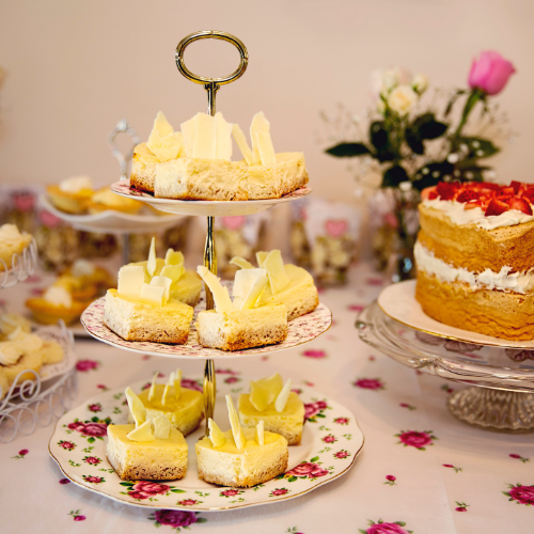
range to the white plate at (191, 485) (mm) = 724
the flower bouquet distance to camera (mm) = 1180
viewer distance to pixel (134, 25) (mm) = 1321
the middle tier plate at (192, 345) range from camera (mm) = 719
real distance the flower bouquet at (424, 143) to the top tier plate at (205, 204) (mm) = 590
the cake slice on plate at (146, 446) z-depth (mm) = 719
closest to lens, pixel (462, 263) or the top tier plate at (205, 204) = top tier plate at (205, 204)
